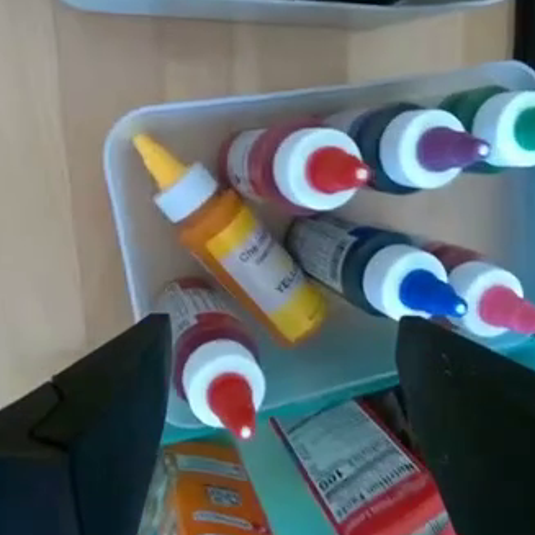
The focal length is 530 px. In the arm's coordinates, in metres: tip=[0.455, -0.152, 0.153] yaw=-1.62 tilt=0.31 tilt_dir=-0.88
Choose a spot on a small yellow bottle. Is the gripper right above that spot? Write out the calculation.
Small yellow bottle: pixel (226, 236)
Spot straight below the gripper: (194, 245)
Gap right in the image ≈ 0.014 m
Gap up in the image ≈ 0.005 m
Image right, in the arm's axes = (cos(yaw), sin(yaw)) = (cos(-1.62), sin(-1.62)) = (-0.049, -0.999)
Image up, in the arm's axes = (-sin(yaw), cos(yaw)) = (0.999, -0.049)
Move = gap right × image right + gap up × image up = 0.014 × (-0.049, -0.999) + 0.005 × (0.999, -0.049) = (0.004, -0.014) m
Goal = tip + move = (0.455, -0.152) + (0.004, -0.014) = (0.459, -0.166) m
Distance to move = √(0.004² + (-0.014)²) = 0.015 m
Lined up (within 0.02 m)? 0.015 < 0.02, so yes
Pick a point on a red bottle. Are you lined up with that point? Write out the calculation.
Red bottle: pixel (218, 375)
Spot straight below the gripper: (194, 245)
Gap right in the image ≈ -0.001 m
Gap up in the image ≈ -0.035 m
Image right, in the arm's axes = (cos(yaw), sin(yaw)) = (cos(-1.62), sin(-1.62)) = (-0.049, -0.999)
Image up, in the arm's axes = (-sin(yaw), cos(yaw)) = (0.999, -0.049)
Move = gap right × image right + gap up × image up = -0.001 × (-0.049, -0.999) + (-0.035) × (0.999, -0.049) = (-0.035, 0.003) m
Goal = tip + move = (0.455, -0.152) + (-0.035, 0.003) = (0.420, -0.149) m
Distance to move = √((-0.035)² + 0.003²) = 0.035 m
Lined up (within 0.02 m)? 0.035 ≥ 0.02, so no
